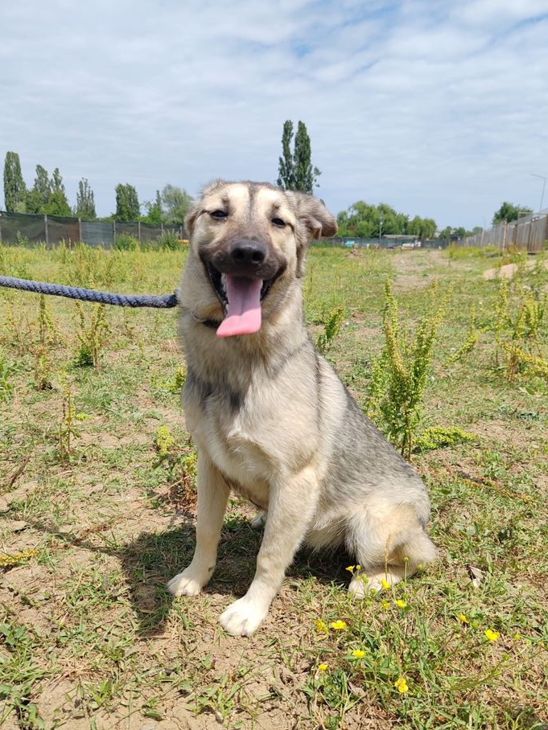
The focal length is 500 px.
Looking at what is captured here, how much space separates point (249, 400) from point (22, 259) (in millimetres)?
13544

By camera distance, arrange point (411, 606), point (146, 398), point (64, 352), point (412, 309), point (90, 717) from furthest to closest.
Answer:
1. point (412, 309)
2. point (64, 352)
3. point (146, 398)
4. point (411, 606)
5. point (90, 717)

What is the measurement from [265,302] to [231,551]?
1475mm

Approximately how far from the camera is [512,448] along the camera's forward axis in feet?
13.0

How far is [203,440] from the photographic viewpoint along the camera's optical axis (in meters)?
2.28

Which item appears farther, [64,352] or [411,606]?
[64,352]

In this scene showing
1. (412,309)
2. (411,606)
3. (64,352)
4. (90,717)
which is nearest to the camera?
(90,717)

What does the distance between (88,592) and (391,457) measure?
167cm

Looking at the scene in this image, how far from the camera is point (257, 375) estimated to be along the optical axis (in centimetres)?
221

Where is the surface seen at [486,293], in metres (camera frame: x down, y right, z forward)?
(-1.66, 4.94, 11.71)

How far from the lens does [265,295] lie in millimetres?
2228

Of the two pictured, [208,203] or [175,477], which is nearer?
[208,203]

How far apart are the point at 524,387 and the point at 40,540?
4779 millimetres

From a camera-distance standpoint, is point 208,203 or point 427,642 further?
point 208,203

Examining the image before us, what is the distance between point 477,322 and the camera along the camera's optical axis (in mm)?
8143

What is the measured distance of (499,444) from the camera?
4.01 m

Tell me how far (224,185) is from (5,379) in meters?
3.21

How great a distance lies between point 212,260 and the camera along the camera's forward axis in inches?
84.4

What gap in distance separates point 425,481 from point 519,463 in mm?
799

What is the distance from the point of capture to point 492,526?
2933mm

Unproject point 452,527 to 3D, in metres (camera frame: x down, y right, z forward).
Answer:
(0.97, 1.06, 2.97)

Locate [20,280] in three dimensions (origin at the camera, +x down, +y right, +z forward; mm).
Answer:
(-482, -1439, 2824)

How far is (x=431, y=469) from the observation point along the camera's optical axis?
3653mm
